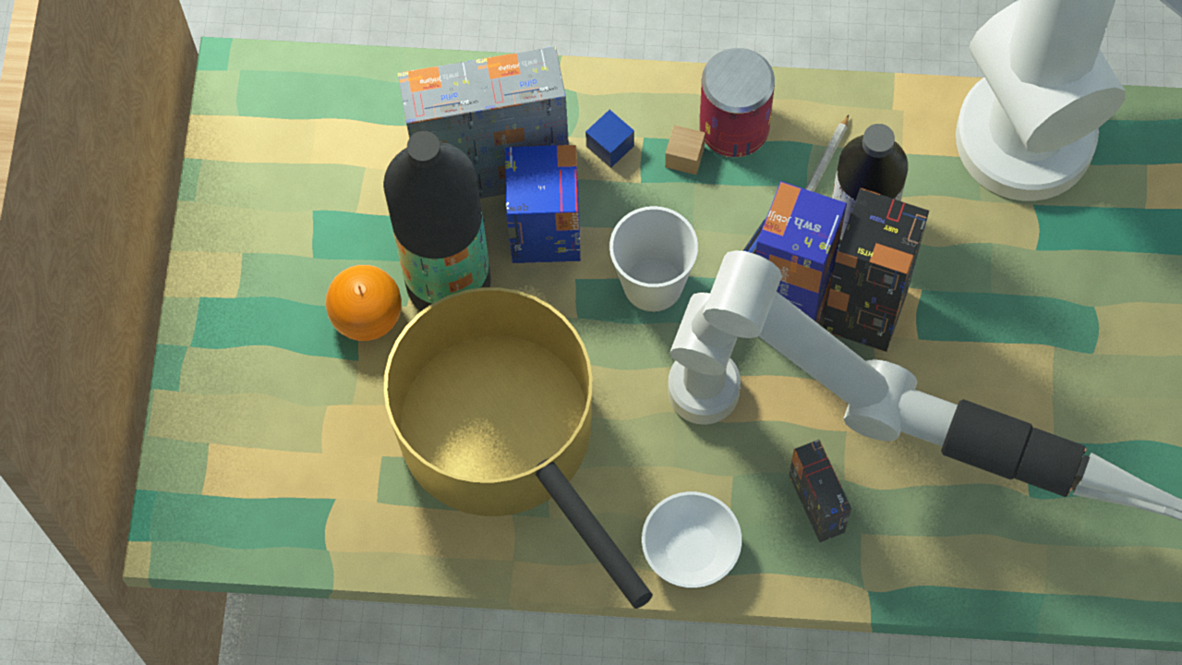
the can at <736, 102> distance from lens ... 2.4 meters
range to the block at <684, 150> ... 2.5 meters
